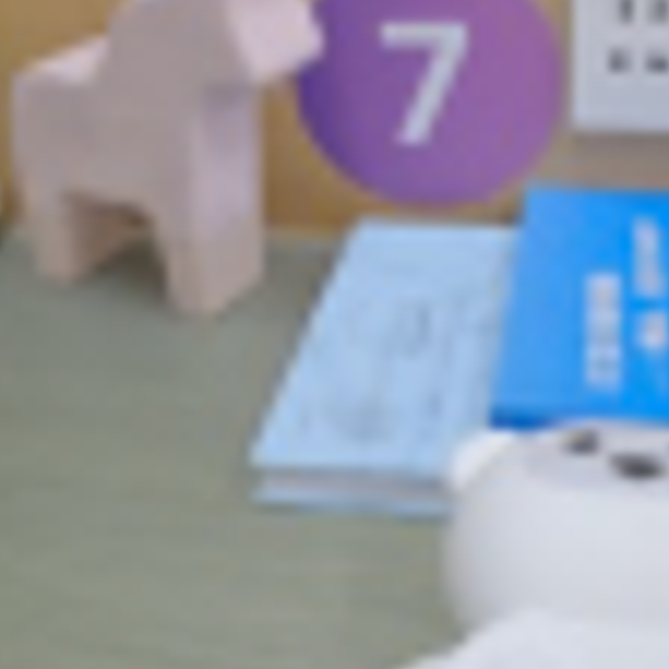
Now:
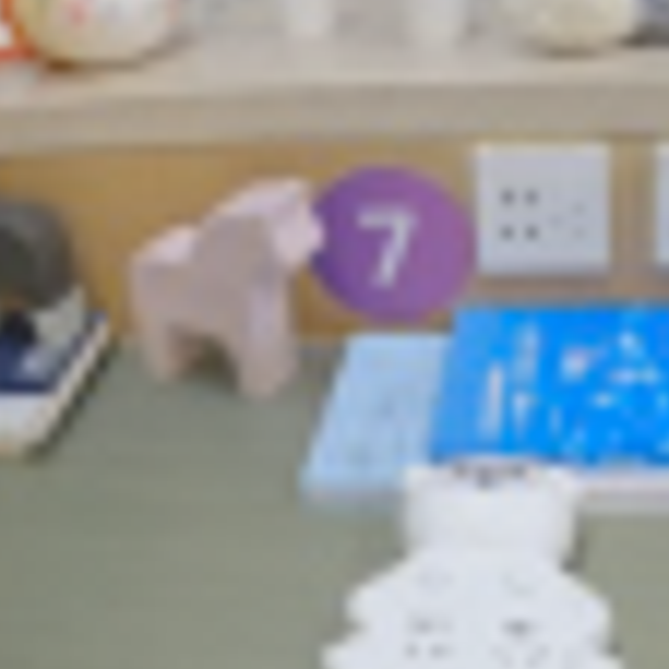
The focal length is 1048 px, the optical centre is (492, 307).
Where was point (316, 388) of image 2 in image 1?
[295, 305]
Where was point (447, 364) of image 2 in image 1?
[515, 272]
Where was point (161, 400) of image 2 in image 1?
[50, 313]
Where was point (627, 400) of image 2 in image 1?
out of view
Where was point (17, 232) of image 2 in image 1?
out of view
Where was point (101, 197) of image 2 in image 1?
out of view
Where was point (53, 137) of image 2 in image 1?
out of view
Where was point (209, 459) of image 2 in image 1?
[106, 410]
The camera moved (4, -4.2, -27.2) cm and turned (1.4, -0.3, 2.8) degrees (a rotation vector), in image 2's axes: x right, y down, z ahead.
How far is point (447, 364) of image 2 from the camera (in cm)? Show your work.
Match in image 1: (515, 272)
Lens distortion: small
With the camera's turn undone = (515, 272) rotated by (-1.4, 0.3, -2.8) degrees = (519, 296)
Shift in x = 519 - 447 = 72 px
Pixels from centre = 519 - 492 = 27 px
Depth = (focal length * move right - pixels from centre * move ahead) / shift = (1048 * 4 - 27 * (-27.2)) / 72 = (4192 - (-734.4)) / 72 = 4926.4 / 72 = 68.4 cm
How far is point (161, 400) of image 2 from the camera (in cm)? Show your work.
Match in image 1: (50, 313)
Lens distortion: too large to triangulate
Depth: about 70.3 cm
